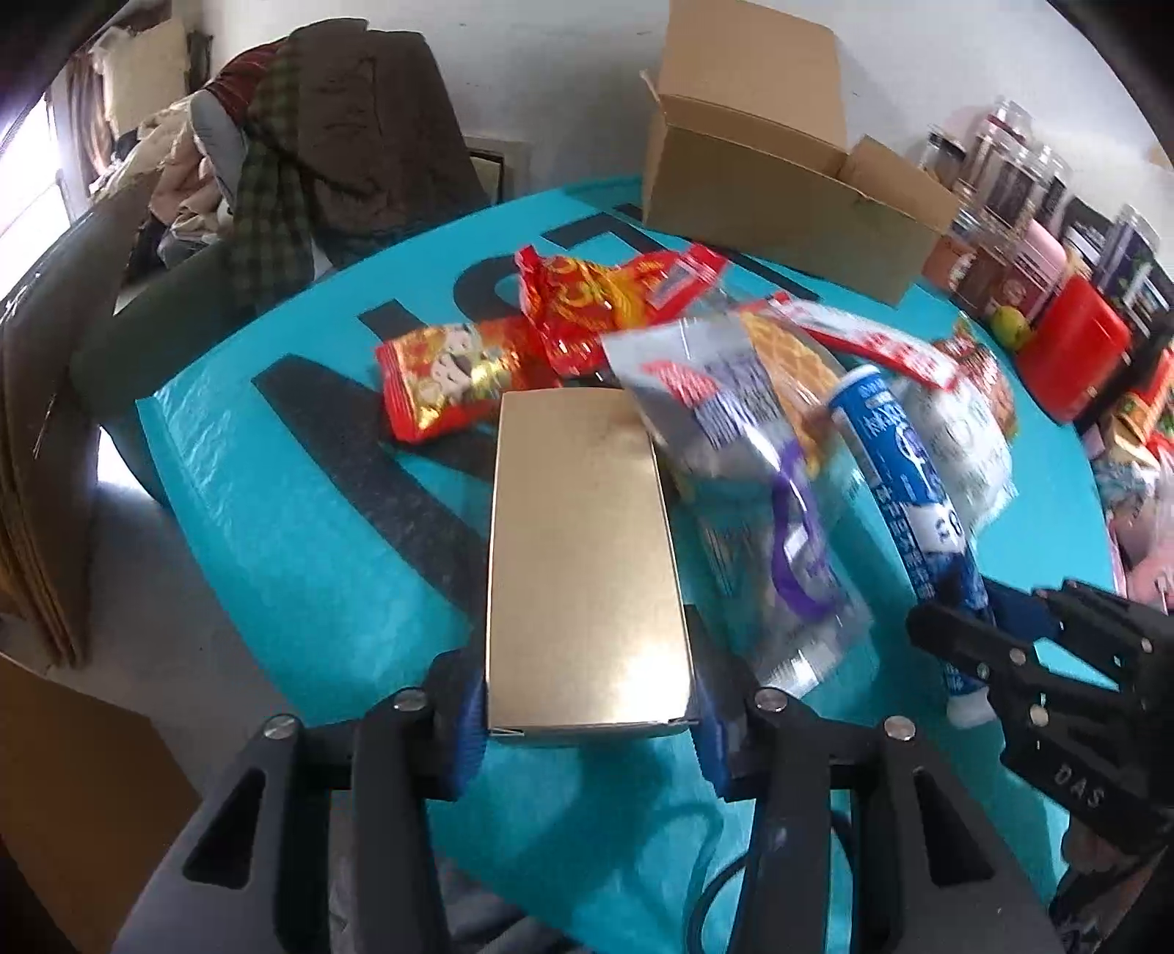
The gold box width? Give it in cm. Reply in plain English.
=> roughly 4.3 centimetres
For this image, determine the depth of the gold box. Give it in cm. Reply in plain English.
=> Roughly 10.3 centimetres.
